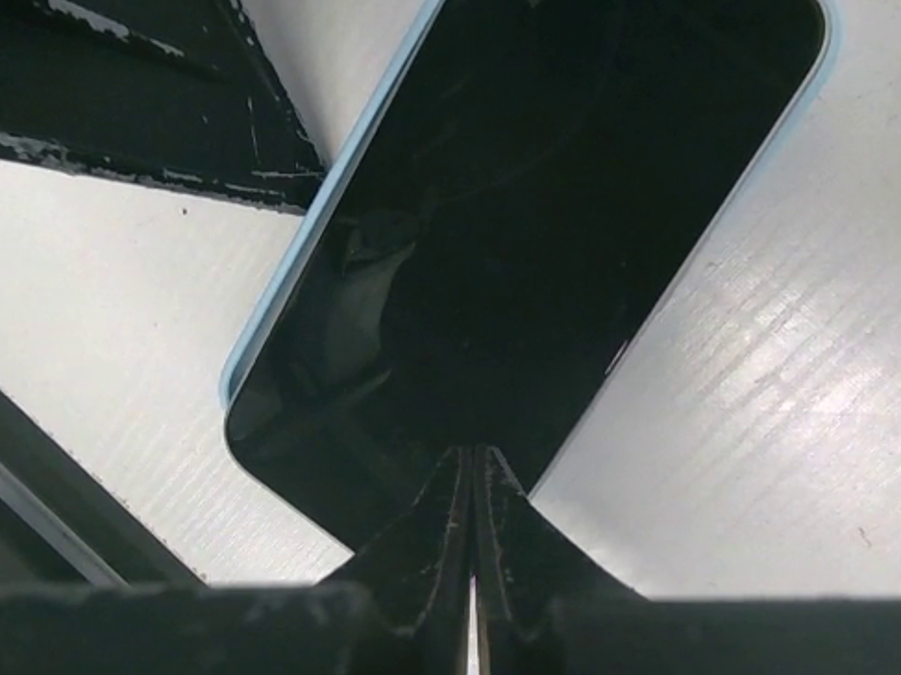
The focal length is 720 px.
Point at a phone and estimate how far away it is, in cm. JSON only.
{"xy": [607, 71], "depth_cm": 14.3}
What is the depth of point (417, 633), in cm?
4.1
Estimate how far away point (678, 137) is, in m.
0.142
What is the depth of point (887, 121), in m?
0.148
